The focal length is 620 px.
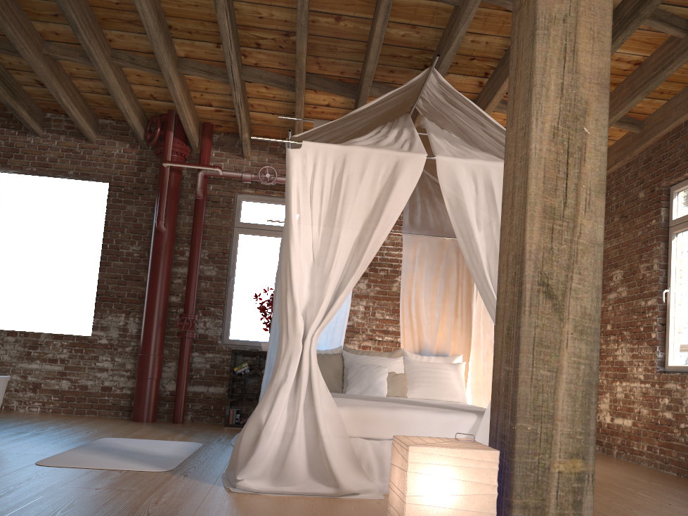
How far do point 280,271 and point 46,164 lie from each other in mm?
4642

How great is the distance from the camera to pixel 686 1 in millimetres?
4565

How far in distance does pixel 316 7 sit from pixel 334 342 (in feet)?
9.52

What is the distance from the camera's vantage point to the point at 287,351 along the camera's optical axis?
3676 mm

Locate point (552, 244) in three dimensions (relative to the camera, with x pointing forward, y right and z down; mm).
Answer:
(2129, 720, -45)

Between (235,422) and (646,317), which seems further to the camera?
(235,422)

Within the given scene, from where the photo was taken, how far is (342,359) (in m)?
5.76

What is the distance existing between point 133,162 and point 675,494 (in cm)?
637

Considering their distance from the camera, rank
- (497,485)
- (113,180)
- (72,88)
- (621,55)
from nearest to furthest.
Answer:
1. (497,485)
2. (621,55)
3. (72,88)
4. (113,180)

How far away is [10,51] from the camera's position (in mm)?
5886

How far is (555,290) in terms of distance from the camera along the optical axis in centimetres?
210

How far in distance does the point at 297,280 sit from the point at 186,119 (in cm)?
351

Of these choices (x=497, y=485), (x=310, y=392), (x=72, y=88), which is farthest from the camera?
(x=72, y=88)

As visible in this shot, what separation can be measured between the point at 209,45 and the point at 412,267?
2.73 metres

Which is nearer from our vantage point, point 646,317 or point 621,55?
point 621,55

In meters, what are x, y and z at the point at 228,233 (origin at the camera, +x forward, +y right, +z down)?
(7.31, -1.34, -0.28)

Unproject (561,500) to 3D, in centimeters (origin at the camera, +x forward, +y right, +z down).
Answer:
(198, 73, 81)

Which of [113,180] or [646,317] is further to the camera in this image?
[113,180]

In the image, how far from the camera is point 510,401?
2092 millimetres

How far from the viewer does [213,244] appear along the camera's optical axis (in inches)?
286

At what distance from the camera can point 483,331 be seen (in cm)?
545

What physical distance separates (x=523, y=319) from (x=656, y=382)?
4.34 m

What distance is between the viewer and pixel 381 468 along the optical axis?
3.66m
